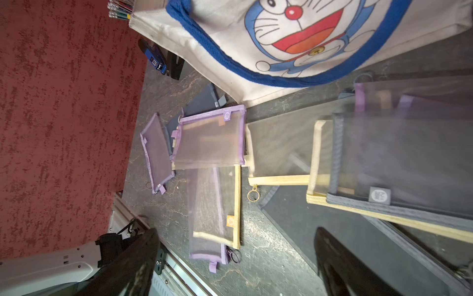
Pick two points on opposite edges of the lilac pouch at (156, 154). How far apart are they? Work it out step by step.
Real span: about 24.4 cm
Opposite edges: (149, 120), (165, 191)
Span in the image = sqrt((165 - 149)^2 + (191 - 120)^2) = 73 px
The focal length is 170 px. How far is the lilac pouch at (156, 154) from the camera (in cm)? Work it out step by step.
Distance = focal length * real span / span in the image = 170 * 24.4 / 73 = 56.8 cm
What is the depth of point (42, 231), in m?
0.561
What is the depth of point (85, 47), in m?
0.566
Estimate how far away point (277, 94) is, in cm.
32.6
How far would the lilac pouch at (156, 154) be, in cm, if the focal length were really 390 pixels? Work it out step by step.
Distance = focal length * real span / span in the image = 390 * 24.4 / 73 = 130.4 cm
